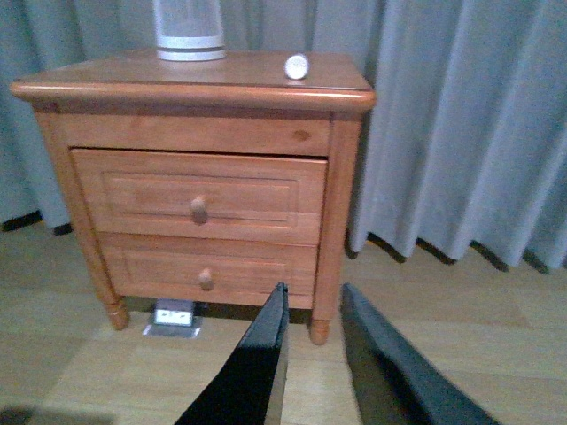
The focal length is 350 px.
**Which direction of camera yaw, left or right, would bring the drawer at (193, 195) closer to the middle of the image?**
left

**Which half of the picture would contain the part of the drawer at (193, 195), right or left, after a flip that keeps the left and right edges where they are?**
left

